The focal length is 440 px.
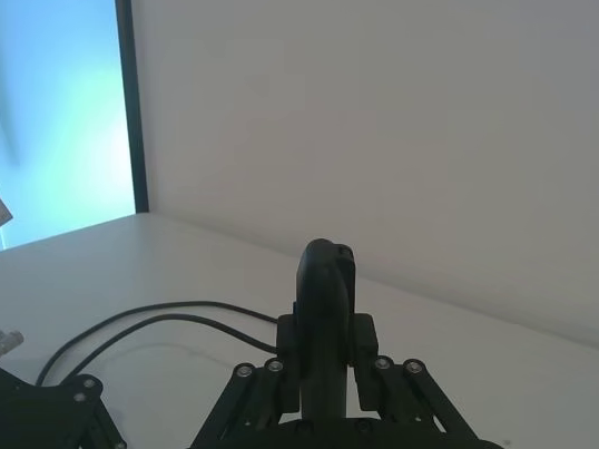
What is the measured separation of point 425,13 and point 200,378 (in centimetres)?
43.7

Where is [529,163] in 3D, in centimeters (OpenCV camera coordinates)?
(24.2, -6.5, 45.6)

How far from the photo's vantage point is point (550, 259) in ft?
1.552

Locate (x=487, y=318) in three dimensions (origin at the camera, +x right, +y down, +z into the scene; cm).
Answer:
(21.7, 10.9, 49.9)

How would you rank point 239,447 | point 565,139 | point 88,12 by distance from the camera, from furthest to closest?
point 88,12 > point 565,139 > point 239,447

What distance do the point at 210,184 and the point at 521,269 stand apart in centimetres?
48.6

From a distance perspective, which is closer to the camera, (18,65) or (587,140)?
(587,140)

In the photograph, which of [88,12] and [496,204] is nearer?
[496,204]

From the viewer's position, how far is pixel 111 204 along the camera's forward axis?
3.415 ft

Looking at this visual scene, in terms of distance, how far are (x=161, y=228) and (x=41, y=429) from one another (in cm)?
48.0

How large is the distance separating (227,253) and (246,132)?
0.185 meters

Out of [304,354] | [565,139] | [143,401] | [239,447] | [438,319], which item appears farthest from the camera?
[438,319]

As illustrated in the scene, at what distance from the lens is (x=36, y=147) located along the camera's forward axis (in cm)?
116.2

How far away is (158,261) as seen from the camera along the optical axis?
596 millimetres

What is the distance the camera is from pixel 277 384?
0.473 ft

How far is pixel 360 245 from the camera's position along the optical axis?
1.991 ft

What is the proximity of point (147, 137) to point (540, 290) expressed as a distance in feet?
2.197

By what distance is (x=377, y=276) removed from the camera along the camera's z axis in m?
0.605

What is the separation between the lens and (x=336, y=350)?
0.155 m

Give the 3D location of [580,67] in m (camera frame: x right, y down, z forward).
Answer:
(0.265, -0.148, 0.407)

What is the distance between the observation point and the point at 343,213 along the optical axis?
609 millimetres

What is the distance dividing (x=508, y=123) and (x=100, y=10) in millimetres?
788

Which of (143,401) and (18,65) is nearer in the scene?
(143,401)
